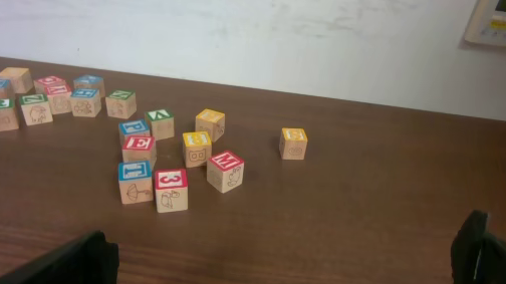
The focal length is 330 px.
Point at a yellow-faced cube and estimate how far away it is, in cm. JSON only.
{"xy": [210, 118], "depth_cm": 43.9}
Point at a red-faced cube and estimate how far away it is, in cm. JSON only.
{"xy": [170, 179], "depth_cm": 32.5}
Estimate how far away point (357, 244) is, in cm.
32.3
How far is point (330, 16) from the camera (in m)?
0.553
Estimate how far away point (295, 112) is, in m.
0.558
